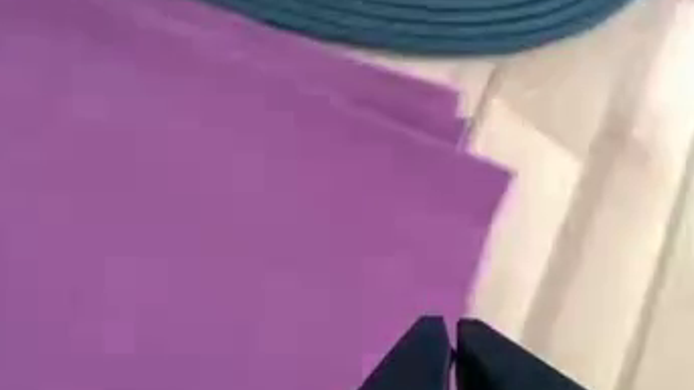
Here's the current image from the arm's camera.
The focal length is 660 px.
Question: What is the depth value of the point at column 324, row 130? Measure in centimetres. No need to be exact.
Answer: 19 centimetres

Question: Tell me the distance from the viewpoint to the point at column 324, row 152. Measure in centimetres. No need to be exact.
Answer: 19 centimetres

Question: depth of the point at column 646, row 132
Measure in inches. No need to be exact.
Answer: 10 inches

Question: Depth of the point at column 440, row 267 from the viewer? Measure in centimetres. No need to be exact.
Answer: 19 centimetres

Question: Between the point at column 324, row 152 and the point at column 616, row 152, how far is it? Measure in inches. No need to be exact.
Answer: 5 inches

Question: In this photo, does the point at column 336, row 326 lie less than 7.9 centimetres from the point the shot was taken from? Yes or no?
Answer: no

